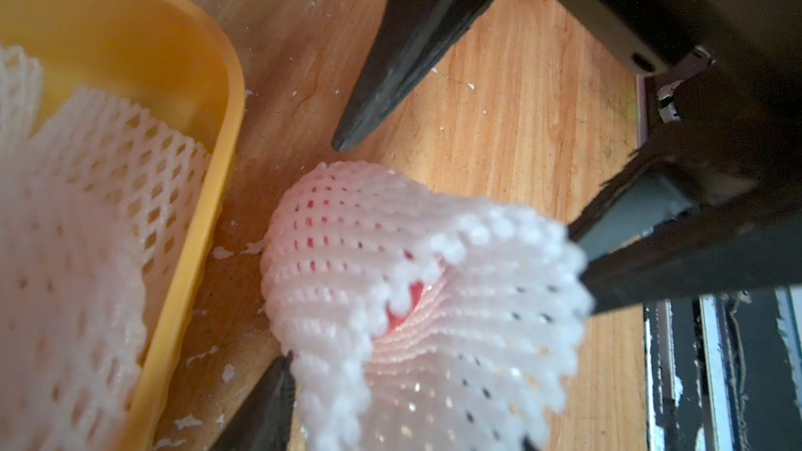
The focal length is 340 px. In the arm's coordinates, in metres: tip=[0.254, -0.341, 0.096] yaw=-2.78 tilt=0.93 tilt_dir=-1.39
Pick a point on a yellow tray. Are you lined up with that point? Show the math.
Yellow tray: at (118, 36)
Going straight down, the gripper lands at: (336, 361)
Gap right in the image ≈ -0.113 m
Gap up in the image ≈ 0.127 m
Image right, in the arm's axes = (cos(yaw), sin(yaw)) = (cos(-2.78), sin(-2.78)) = (-0.935, -0.354)
Image up, in the arm's axes = (-sin(yaw), cos(yaw)) = (0.354, -0.935)
Move = gap right × image right + gap up × image up = -0.113 × (-0.935, -0.354) + 0.127 × (0.354, -0.935) = (0.151, -0.079) m
Target = tip + move = (0.254, -0.341) + (0.151, -0.079) = (0.405, -0.420) m
Length of the move = √(0.151² + (-0.079)²) = 0.170 m
Lined up (within 0.02 m)? 0.170 ≥ 0.02, so no
